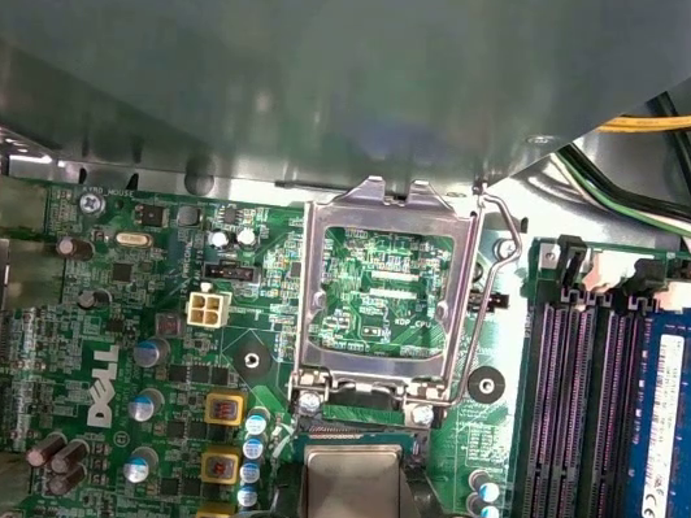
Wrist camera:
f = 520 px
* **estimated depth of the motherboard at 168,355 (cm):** 16.0
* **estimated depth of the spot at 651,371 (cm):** 15.5
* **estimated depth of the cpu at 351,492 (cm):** 15.2
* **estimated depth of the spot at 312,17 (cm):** 6.2
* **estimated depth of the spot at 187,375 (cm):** 16.0
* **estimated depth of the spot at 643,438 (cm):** 15.4
